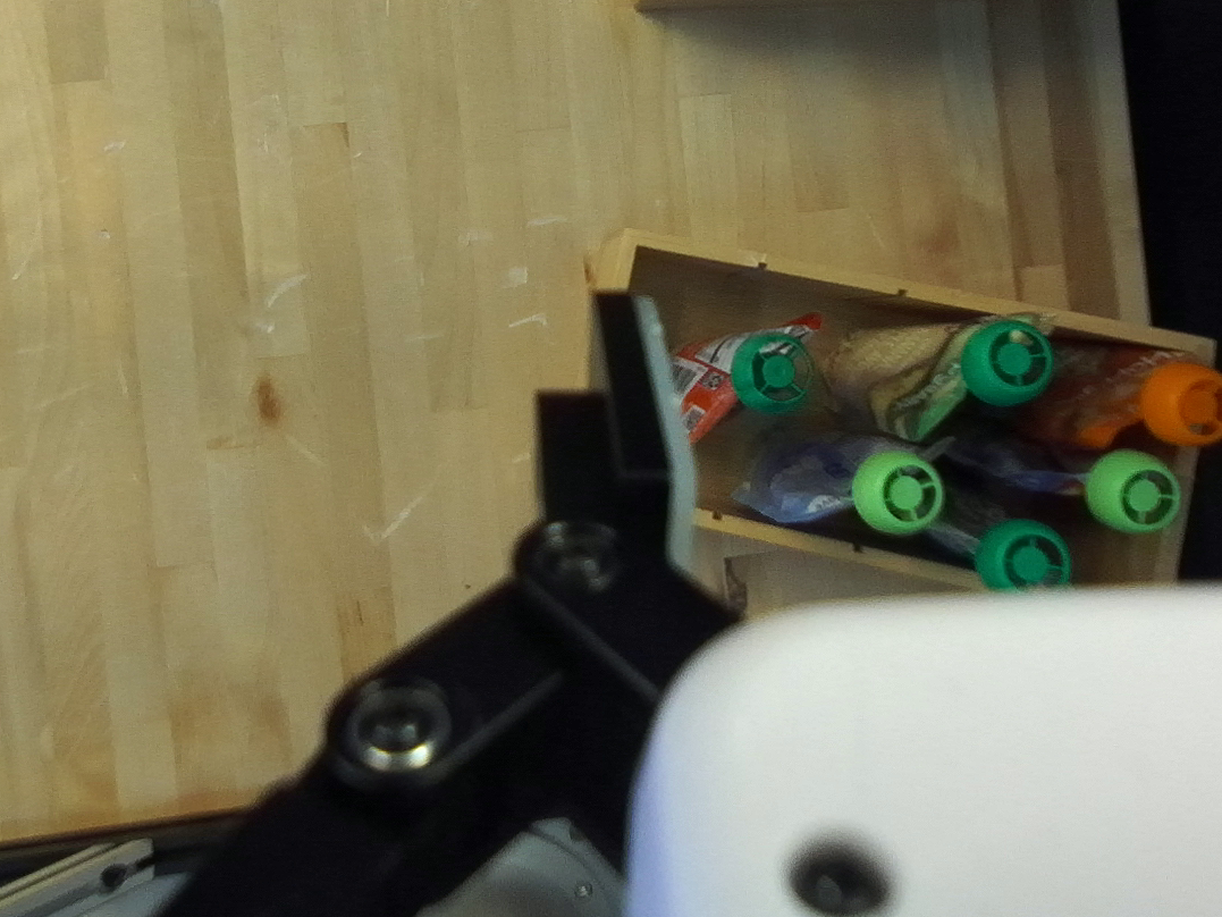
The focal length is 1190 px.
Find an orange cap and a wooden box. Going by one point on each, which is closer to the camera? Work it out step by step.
Orange cap: pixel (1189, 398), depth: about 45.0 cm
Wooden box: pixel (727, 292), depth: about 60.3 cm
Compare the depths: 45.0 < 60.3
Answer: orange cap
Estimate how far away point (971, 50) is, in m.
0.623
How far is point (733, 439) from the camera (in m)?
0.608
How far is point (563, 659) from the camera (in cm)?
10.9
